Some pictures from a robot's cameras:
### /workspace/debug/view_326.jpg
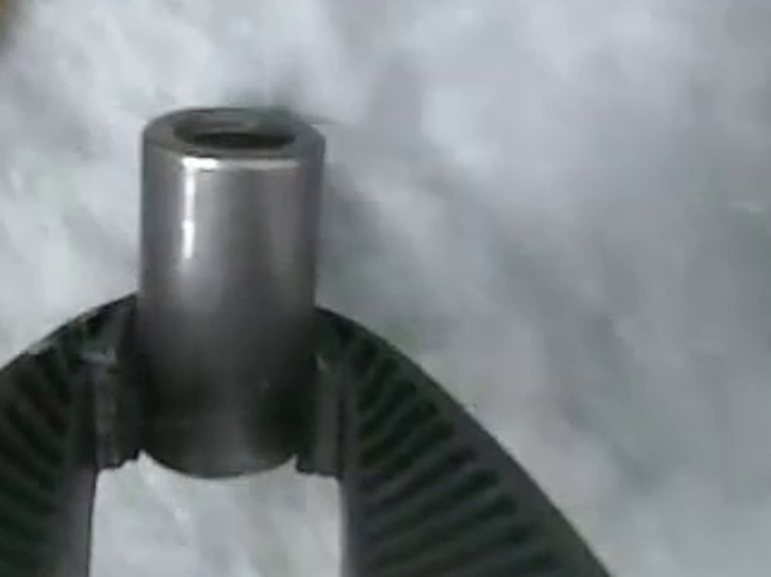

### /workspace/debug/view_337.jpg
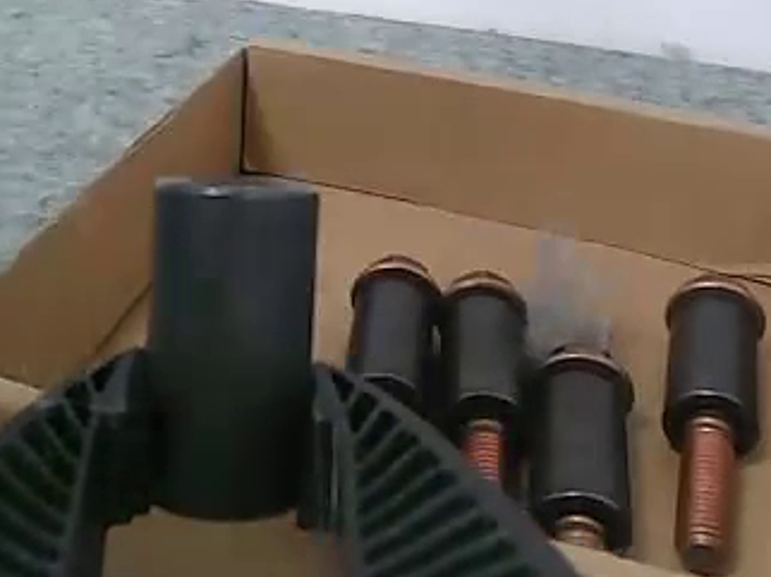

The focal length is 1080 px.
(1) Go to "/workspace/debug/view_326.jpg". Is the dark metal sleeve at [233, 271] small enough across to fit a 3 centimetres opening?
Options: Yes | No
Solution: Yes
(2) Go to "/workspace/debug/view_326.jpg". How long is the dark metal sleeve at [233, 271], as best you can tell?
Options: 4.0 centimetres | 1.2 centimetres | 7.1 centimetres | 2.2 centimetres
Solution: 4.0 centimetres
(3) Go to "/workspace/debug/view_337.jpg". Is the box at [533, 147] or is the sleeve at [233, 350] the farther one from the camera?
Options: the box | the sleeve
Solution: the box
